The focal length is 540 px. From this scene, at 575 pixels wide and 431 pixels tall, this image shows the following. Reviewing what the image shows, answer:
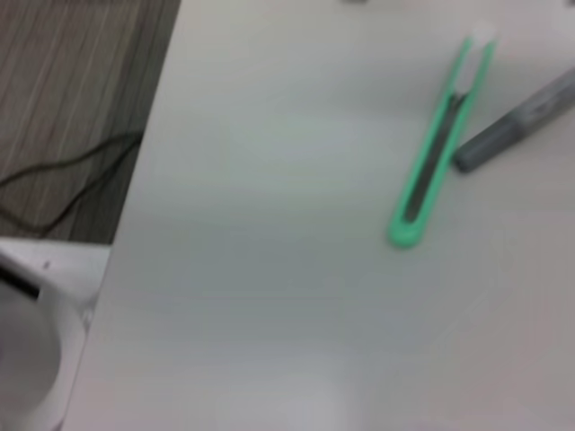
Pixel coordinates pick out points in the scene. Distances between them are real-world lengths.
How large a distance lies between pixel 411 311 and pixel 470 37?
15.3 centimetres

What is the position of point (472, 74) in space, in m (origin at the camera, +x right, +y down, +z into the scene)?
(0.090, -0.071, 0.276)

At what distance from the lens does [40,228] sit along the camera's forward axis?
3.746 feet

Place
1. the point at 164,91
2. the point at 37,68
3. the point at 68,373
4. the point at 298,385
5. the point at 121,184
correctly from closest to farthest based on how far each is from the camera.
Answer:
the point at 298,385 < the point at 164,91 < the point at 68,373 < the point at 121,184 < the point at 37,68

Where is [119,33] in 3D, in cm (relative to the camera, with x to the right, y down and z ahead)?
(-41.8, -44.2, 132.2)

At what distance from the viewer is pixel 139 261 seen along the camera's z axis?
261 millimetres

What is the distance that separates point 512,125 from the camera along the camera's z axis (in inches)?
10.18

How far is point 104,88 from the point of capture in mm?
1264

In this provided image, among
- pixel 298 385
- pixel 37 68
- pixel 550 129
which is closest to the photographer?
pixel 298 385

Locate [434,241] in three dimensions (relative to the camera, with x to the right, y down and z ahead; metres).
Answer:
(0.065, 0.011, 0.251)

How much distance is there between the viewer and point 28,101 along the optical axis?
1273 mm

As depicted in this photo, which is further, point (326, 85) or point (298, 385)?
point (326, 85)

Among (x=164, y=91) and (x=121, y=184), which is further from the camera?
(x=121, y=184)

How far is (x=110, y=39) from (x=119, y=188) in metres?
0.41

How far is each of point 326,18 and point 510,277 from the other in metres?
0.17

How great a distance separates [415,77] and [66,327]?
54.2cm

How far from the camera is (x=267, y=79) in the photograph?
0.978 feet

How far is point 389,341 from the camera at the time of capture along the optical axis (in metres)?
0.23

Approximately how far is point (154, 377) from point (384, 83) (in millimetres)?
185

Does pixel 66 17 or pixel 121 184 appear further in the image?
pixel 66 17

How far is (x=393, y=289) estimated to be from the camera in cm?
24.4

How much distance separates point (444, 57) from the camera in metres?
0.29

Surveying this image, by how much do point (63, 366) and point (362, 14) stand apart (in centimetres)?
54.2
